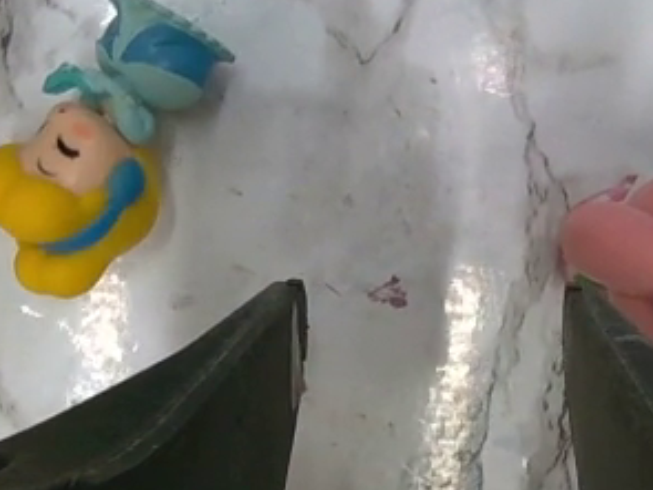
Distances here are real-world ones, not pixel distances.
Prompt: From the spot at 43,375, how far is the spot at 381,318?
Response: Approx. 7 cm.

Prompt: I want to know how far the spot at 614,116 is from the camera.
Response: Approx. 19 cm.

Prompt: Say the depth of the spot at 381,318.
Response: Approx. 19 cm.

Prompt: whats closer to the camera the spot at 620,258 or the spot at 596,391
Response: The spot at 596,391.

